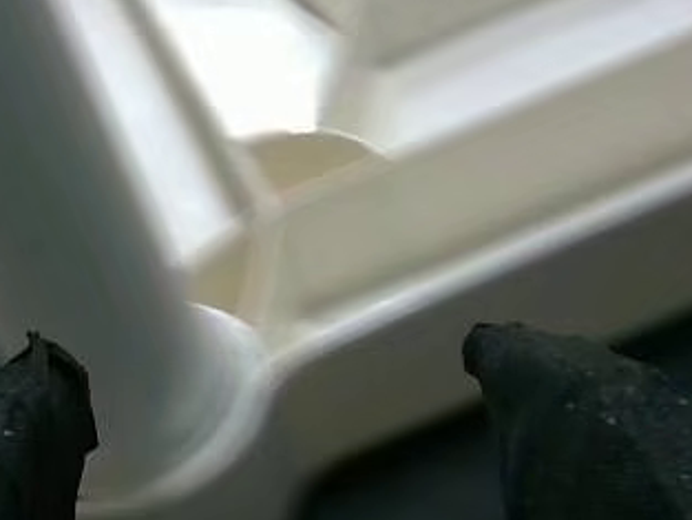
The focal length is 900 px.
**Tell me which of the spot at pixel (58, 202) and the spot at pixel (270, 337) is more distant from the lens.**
The spot at pixel (270, 337) is more distant.

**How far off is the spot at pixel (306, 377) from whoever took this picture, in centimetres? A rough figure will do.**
Roughly 15 cm.

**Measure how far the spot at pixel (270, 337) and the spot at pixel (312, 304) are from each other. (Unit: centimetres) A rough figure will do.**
roughly 1 cm

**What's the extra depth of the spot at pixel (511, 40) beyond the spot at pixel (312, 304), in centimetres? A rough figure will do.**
Close to 10 cm.

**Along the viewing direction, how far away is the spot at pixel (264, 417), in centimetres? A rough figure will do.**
That's 14 cm.

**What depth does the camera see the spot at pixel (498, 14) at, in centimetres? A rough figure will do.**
Depth: 27 cm.

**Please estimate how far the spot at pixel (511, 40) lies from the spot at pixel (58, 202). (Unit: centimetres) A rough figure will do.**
Best guess: 18 cm.

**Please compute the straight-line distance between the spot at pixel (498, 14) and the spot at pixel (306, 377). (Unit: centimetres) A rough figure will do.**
Best guess: 16 cm.

